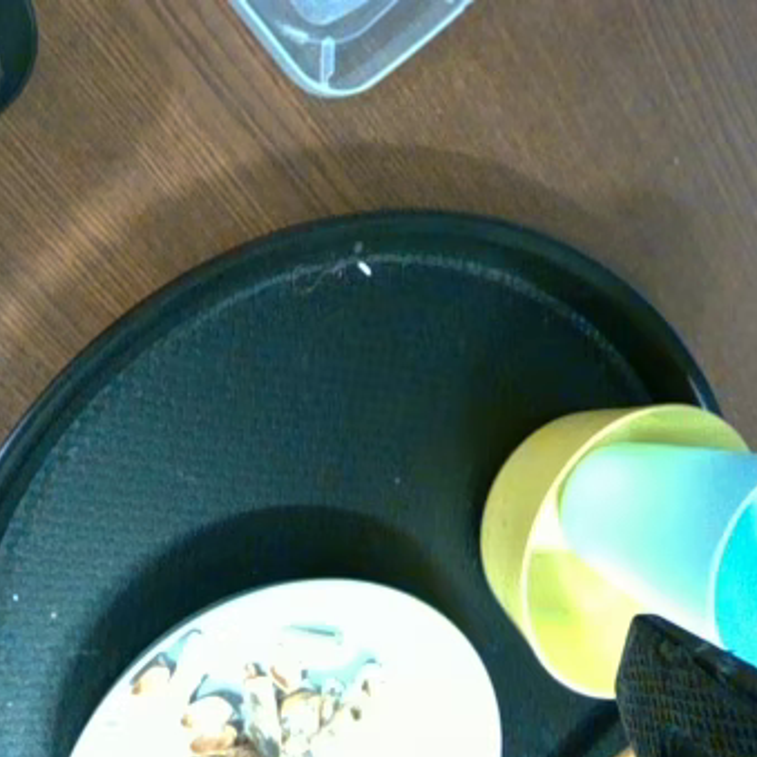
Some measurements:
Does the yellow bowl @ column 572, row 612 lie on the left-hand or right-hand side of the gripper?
Right
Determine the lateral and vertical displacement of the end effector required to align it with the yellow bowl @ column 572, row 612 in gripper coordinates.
12.8 centimeters to the right; 14.5 centimeters down
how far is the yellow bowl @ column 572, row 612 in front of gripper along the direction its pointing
16.8 centimeters
